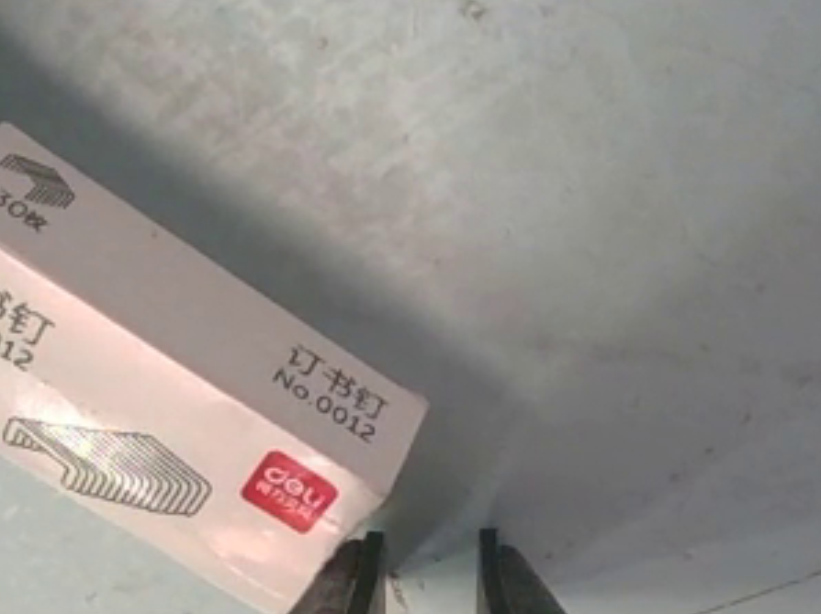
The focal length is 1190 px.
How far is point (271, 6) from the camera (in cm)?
11.3
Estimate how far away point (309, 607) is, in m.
0.115
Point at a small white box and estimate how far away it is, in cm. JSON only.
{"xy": [84, 345], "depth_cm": 11.9}
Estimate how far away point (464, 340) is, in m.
0.131
